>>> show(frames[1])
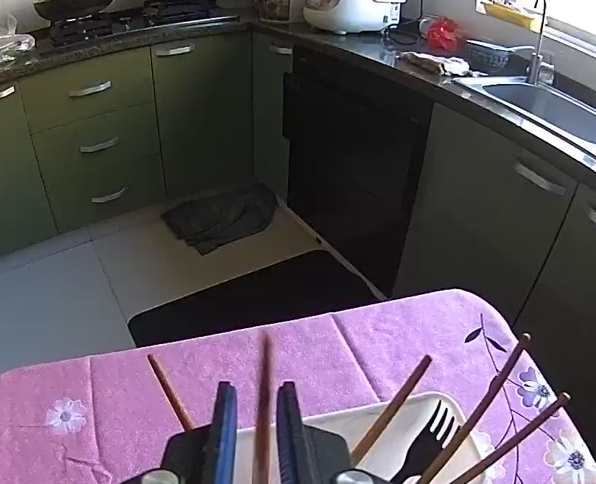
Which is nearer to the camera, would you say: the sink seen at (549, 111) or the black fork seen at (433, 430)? the black fork
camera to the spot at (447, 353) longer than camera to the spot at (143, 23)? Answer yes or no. no
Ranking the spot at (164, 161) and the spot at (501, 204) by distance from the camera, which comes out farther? the spot at (164, 161)
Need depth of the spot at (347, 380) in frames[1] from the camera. 16.3 in
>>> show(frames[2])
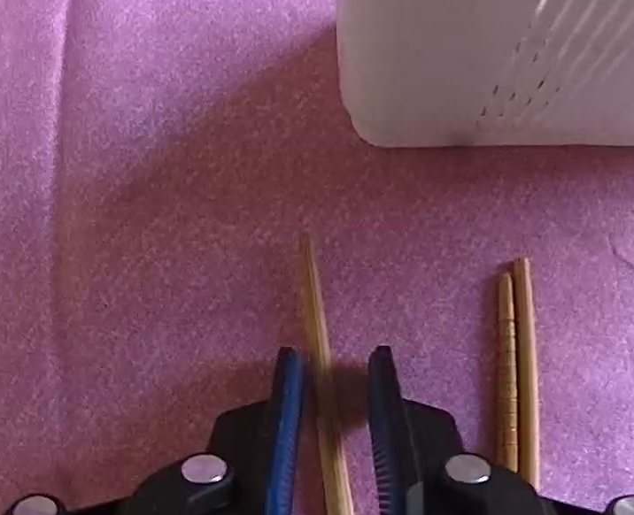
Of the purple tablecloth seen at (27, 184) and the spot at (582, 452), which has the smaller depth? the spot at (582, 452)
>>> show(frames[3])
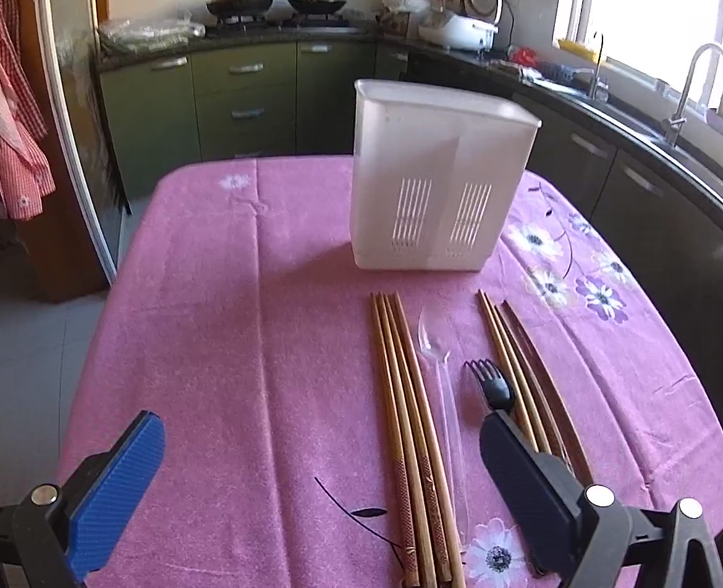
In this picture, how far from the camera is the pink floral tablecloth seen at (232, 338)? 10.8 in
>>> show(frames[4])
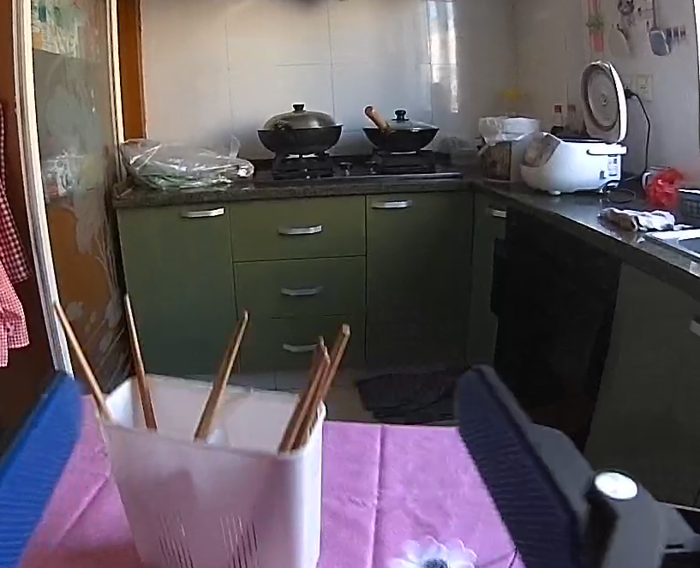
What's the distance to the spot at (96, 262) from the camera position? 61.7 in
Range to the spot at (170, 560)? 13.5 in
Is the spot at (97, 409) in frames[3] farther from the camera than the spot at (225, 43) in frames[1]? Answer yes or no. no
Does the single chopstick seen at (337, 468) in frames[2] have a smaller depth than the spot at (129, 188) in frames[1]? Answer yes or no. yes
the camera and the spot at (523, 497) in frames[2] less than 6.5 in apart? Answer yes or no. yes
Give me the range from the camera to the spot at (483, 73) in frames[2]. 3.9 in
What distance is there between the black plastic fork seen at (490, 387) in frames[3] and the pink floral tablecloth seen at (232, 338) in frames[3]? 7.6 in
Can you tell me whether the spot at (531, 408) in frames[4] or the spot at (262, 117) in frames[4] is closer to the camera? the spot at (531, 408) in frames[4]
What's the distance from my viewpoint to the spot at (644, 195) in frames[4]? 56.4 in
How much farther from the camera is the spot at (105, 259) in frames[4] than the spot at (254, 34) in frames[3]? 13.1 in
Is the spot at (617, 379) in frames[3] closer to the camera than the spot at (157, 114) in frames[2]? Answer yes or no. no
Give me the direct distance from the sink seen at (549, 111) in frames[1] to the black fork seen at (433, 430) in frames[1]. 47.2 in
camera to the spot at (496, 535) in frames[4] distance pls 16.1 in
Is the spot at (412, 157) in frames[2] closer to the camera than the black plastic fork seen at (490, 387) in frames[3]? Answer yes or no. yes
